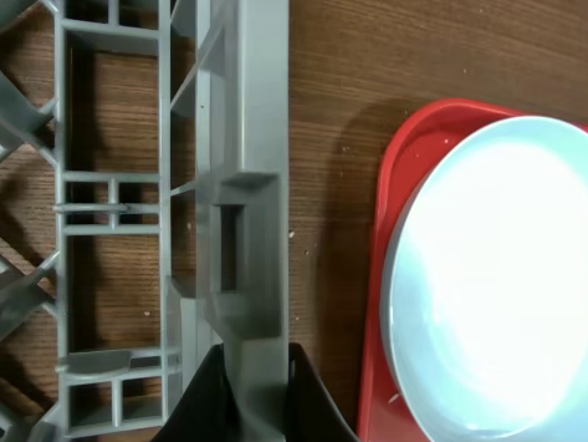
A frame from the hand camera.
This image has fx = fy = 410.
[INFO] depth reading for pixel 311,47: 7.6 inches
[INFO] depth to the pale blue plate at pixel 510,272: 9.4 inches
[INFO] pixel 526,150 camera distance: 9.3 inches
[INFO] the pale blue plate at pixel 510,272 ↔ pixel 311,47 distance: 6.5 inches
